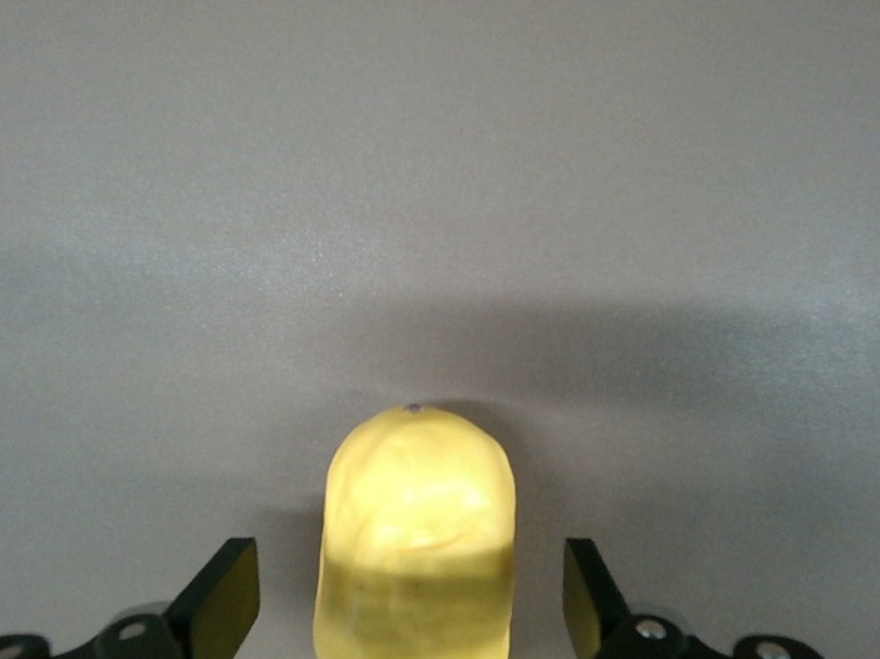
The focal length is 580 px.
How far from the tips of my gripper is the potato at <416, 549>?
3.9cm.

